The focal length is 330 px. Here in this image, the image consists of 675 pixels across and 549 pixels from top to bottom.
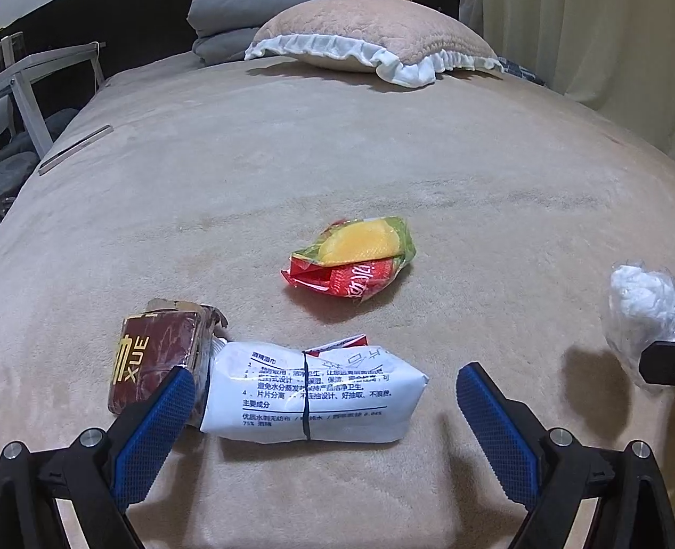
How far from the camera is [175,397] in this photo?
9.1cm

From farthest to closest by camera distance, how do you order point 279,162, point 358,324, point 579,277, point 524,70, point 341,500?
point 524,70 > point 279,162 > point 579,277 > point 358,324 > point 341,500

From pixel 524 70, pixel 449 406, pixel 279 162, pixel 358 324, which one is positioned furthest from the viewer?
pixel 524 70

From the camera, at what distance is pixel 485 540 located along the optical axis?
88 millimetres

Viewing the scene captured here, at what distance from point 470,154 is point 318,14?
0.475m

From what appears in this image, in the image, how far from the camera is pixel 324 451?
4.66 inches

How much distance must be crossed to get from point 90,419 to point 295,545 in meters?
0.112

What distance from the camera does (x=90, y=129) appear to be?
46.6 cm

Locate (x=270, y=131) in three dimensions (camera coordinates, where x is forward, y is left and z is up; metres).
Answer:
(0.335, 0.073, 0.158)

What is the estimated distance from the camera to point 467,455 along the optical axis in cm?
11.5

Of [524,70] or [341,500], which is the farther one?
[524,70]

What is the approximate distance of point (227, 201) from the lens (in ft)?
0.736

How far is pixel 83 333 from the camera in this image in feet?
0.472

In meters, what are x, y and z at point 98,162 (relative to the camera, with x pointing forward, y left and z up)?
(0.313, 0.295, 0.141)

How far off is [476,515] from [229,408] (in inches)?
4.11

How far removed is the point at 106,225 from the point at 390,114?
13.39 inches

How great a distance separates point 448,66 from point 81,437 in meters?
0.762

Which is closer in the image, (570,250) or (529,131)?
(570,250)

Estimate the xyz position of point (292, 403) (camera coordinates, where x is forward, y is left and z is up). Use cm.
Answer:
(9.9, 1.4, -4.1)

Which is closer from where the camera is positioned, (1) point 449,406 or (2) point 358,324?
(1) point 449,406

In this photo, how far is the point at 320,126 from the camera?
1.124 ft

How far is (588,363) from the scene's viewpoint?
0.468 feet

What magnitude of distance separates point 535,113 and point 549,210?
1.270ft
